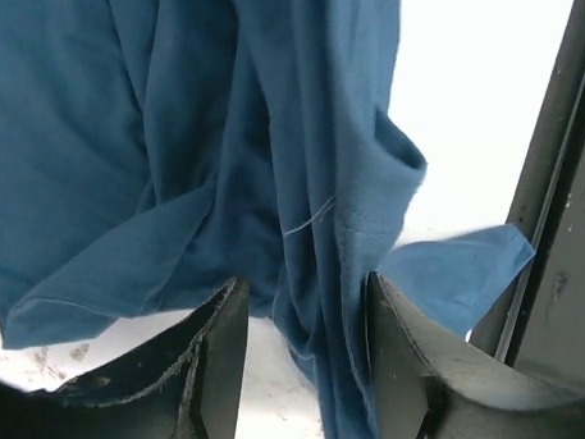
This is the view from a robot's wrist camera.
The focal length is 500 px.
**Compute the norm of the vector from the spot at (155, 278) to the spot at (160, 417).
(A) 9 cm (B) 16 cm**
(B)

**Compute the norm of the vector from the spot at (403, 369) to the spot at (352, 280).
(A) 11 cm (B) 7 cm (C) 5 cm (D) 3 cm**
(C)

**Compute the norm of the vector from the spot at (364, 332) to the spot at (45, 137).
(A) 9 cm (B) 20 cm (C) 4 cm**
(B)

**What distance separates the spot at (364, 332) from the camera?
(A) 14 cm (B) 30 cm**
(A)

